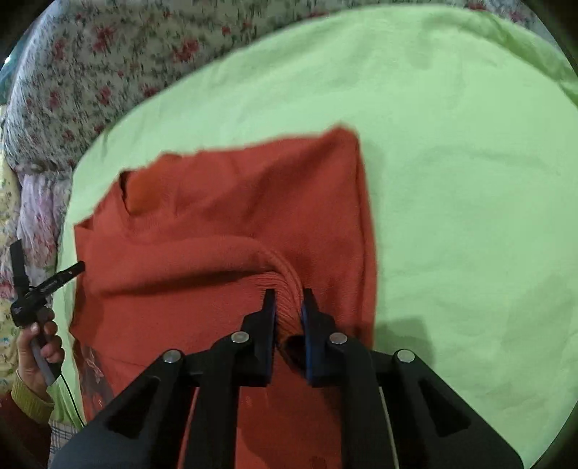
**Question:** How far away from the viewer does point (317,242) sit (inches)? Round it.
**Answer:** approx. 5 inches

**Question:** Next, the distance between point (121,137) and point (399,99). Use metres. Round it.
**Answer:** approx. 0.40 metres

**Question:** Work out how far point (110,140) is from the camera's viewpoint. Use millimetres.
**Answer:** approx. 283 millimetres

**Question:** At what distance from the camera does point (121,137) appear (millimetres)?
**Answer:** approx. 268 millimetres

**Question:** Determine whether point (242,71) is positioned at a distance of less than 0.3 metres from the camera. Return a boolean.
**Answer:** true

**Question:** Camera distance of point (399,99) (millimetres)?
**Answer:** approx. 144 millimetres

